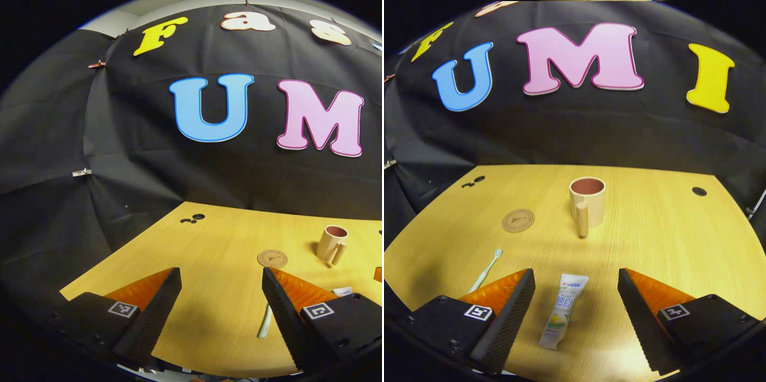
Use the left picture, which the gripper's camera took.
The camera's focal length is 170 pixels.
how far away is the spot at pixel (242, 98) from the camera in this shot
(Unit: m) No need to be exact. Just the number. 0.50
how far away is the spot at pixel (329, 126) from the camera in this shot
(Unit: m) No need to be exact. Just the number. 0.41
how far away is the spot at pixel (312, 168) from the camera in this shot
(Unit: m) No need to be exact. Just the number. 0.51
how far away is the spot at pixel (343, 234) from the camera in this shot
(Unit: m) No need to be exact. Just the number. 0.31
how far away is the spot at pixel (172, 194) from the camera in this shot
(Unit: m) No need to be exact. Just the number. 0.79
how far away is the spot at pixel (317, 92) from the camera in this shot
(Unit: m) No need to be exact. Just the number. 0.38
